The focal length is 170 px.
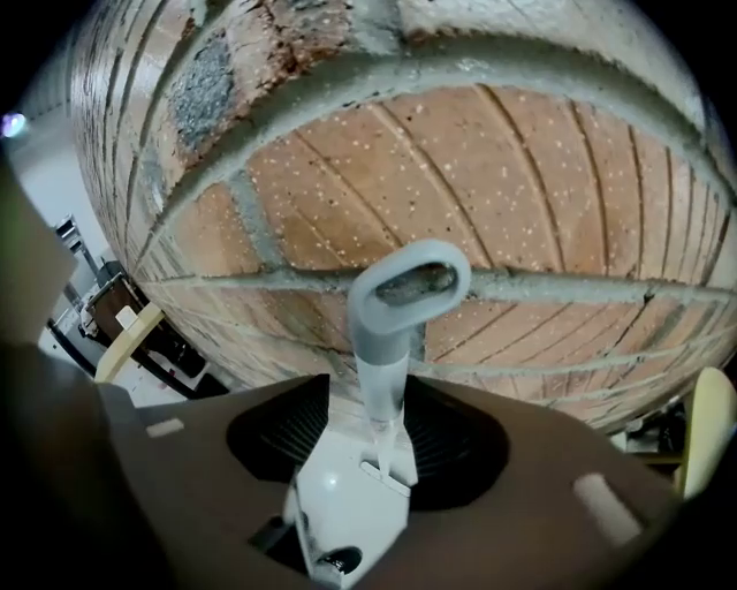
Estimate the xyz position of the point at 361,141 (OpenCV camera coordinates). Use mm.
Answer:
(-2, -43, 40)

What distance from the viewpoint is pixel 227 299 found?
0.430ft

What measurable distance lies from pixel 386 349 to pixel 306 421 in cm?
5.4

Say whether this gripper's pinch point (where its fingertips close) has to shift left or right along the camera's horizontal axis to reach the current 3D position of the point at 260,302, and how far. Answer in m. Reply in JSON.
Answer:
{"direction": "left", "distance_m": 0.069}

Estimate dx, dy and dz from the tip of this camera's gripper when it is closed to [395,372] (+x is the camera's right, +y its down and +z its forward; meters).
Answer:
(0.020, -0.016, -0.031)

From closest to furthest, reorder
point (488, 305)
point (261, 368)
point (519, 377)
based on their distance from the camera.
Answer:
point (488, 305) < point (519, 377) < point (261, 368)

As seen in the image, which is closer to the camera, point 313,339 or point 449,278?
point 449,278

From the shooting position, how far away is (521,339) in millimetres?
68

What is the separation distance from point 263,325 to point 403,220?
144 mm

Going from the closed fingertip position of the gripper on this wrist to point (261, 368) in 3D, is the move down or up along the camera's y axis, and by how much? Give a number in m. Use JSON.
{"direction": "down", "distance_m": 0.084}

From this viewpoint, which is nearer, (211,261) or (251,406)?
(251,406)

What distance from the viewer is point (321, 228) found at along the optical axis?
0.204 ft

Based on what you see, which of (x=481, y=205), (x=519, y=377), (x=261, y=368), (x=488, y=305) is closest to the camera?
(x=481, y=205)

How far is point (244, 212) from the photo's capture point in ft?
0.217

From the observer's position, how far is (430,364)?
101mm

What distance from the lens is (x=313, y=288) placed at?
0.085m

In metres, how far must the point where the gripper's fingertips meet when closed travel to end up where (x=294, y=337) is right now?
0.060

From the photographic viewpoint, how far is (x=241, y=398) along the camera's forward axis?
54 mm

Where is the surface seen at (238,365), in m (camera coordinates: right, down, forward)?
(-0.339, 0.193, 0.377)

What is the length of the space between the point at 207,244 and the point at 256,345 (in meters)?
0.139

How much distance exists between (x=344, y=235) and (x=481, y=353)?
0.090 metres

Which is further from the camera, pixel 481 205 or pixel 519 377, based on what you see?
pixel 519 377

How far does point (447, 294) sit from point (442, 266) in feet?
0.039

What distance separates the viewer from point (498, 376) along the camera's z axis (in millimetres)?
92

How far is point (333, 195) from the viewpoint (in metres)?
0.053

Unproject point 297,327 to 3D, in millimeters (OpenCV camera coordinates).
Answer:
(-50, 25, 119)

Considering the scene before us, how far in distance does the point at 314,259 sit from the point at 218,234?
68mm
